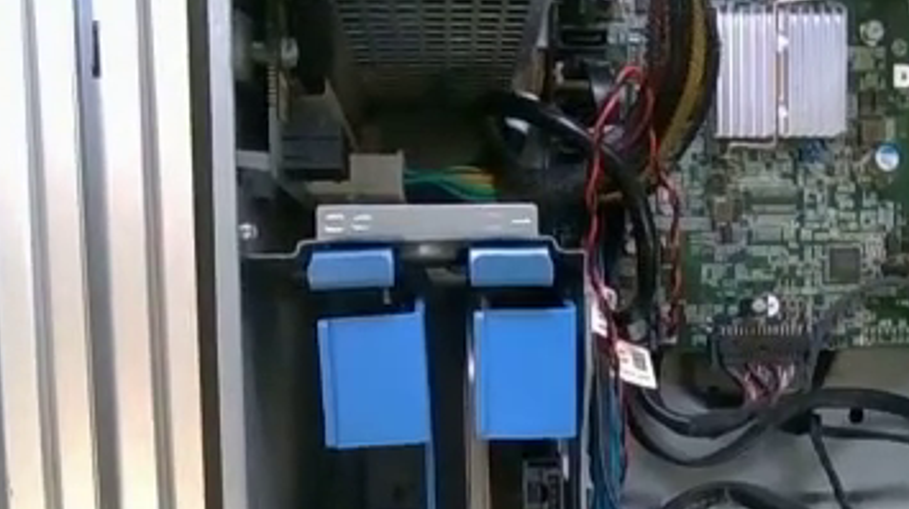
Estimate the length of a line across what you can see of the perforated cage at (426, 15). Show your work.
Physical size ≈ 5.0 cm
Edges: (333, 15), (543, 17)
Size in pixels = √((543 - 333)² + (17 - 15)²) = 210 px
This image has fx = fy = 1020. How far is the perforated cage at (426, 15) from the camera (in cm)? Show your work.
Distance from the camera = focal length × physical size / size in pixels = 1020 × 5.0 / 210 = 24.3 cm
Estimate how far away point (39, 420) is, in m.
0.349
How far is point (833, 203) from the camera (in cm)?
34.6
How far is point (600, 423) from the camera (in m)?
0.272
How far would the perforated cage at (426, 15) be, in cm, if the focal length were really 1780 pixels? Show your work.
Distance from the camera = focal length × physical size / size in pixels = 1780 × 5.0 / 210 = 42.4 cm
